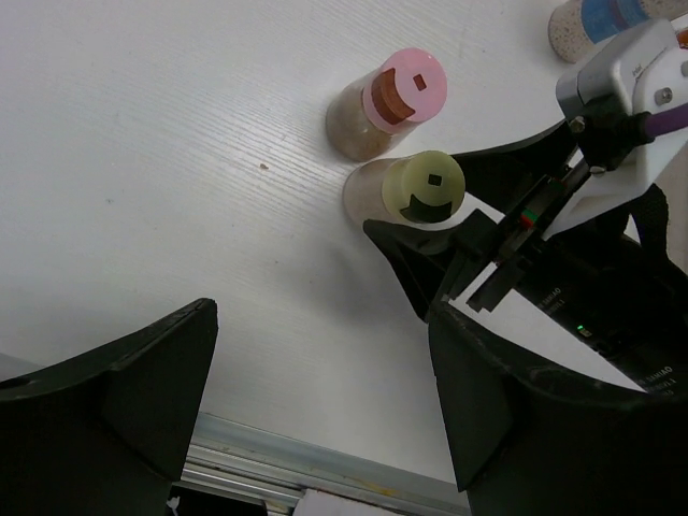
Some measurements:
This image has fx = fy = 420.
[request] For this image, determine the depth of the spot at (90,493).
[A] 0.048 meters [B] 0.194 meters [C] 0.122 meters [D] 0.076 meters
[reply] D
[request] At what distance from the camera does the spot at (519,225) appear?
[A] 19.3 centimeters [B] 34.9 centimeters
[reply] A
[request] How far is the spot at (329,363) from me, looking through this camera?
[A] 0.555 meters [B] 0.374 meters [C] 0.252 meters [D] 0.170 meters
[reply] B
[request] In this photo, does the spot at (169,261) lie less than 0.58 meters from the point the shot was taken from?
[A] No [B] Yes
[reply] B
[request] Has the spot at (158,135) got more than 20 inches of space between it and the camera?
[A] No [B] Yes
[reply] A
